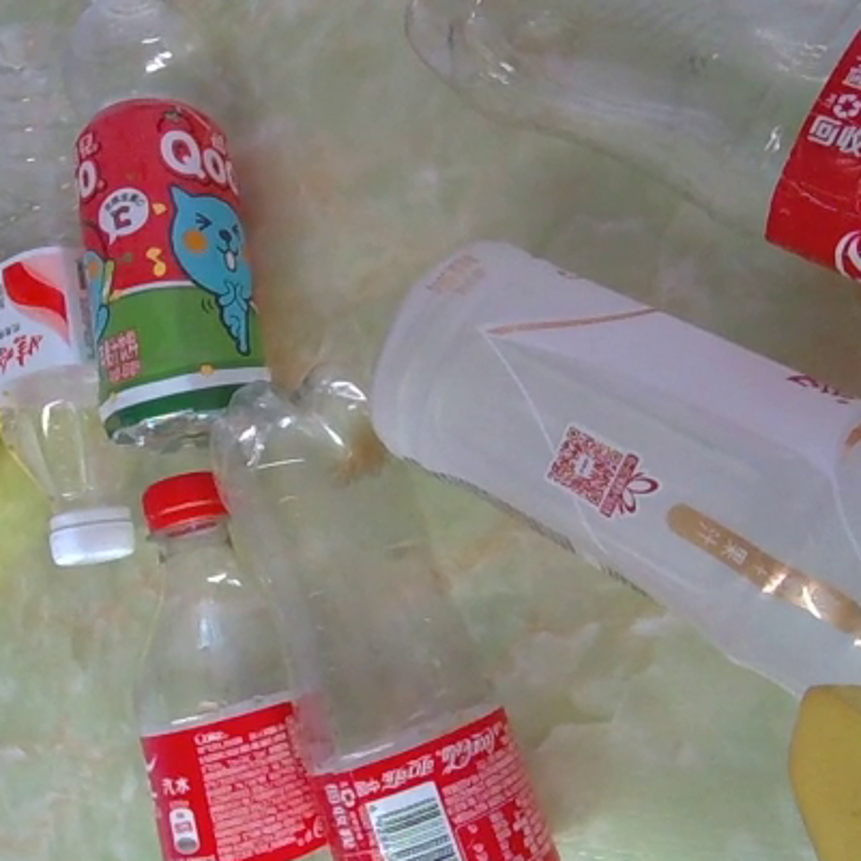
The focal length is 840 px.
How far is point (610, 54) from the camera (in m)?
0.216
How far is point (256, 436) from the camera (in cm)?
29.7
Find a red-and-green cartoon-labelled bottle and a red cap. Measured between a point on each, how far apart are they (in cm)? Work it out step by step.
Red-and-green cartoon-labelled bottle: pixel (166, 263), depth ≈ 28.9 cm
Red cap: pixel (185, 499), depth ≈ 29.6 cm
Difference across the image ≈ 8.3 cm
Depth difference = 29.6 − 28.9 = 0.7 cm
Straight-line distance = √(difference across the image² + depth difference²) = √(8.3² + 0.7²) = 8.3 cm
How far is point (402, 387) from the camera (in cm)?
22.0
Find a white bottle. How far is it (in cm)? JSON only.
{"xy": [842, 546], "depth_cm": 16.4}
